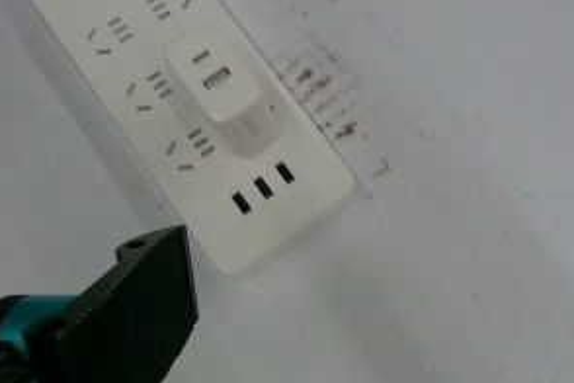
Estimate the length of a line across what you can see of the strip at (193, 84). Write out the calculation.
Physical span ~ 8.6 cm
Endpoints: (124, 134), (252, 44)
Span in the image = sqrt((252 - 124)**2 + (134 - 44)**2) = 156 px
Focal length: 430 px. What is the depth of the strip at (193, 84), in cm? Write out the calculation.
Depth = focal length * physical span / span in the image = 430 * 8.6 / 156 = 23.7 cm
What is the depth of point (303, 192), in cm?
22.3
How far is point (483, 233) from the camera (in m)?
0.25
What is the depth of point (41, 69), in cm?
26.2
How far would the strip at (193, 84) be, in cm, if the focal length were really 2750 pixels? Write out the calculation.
Depth = focal length * physical span / span in the image = 2750 * 8.6 / 156 = 151.6 cm
